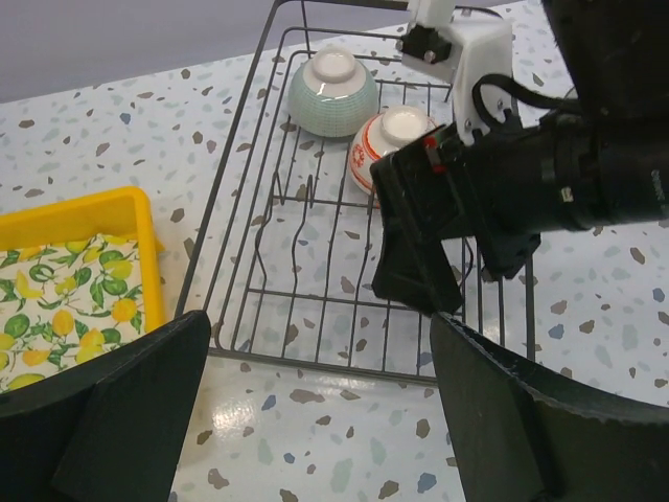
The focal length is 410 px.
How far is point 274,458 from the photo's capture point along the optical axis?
34.5 cm

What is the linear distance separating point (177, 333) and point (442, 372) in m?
0.08

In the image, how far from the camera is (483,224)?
0.23 meters

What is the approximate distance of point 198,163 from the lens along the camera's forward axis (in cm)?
48.4

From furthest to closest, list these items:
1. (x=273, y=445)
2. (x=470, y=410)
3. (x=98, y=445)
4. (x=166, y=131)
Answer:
(x=166, y=131), (x=273, y=445), (x=470, y=410), (x=98, y=445)

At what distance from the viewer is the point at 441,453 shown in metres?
0.35

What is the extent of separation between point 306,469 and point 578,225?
28.2cm

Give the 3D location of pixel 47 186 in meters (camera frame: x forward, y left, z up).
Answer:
(0.468, 0.341, 0.078)

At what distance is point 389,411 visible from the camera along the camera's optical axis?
36.3 cm

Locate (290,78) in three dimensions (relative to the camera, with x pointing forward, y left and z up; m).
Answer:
(0.548, 0.069, 0.237)

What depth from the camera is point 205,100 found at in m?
0.53

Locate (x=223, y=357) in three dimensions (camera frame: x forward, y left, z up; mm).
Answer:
(383, 111, -97)

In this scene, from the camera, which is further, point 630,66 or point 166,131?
point 166,131

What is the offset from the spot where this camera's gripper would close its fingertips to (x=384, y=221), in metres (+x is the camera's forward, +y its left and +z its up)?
(0.087, -0.033, 0.043)

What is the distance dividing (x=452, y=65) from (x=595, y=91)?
0.261 feet

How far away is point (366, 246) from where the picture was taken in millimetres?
435

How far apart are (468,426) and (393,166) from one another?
0.13 metres

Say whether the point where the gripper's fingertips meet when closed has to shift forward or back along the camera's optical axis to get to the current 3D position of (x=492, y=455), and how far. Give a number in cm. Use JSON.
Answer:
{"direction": "back", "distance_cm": 5.9}

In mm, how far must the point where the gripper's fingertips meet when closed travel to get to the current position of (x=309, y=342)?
250

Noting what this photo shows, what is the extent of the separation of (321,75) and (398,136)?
0.12 metres

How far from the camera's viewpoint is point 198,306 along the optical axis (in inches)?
15.94

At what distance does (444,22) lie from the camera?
0.676ft

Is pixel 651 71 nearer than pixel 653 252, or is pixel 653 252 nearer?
pixel 651 71

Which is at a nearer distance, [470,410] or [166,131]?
[470,410]

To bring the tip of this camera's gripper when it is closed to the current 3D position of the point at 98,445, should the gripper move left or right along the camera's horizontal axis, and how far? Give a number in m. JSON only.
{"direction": "left", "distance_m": 0.040}

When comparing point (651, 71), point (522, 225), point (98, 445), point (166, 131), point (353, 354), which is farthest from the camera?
point (166, 131)

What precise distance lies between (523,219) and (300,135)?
346 millimetres
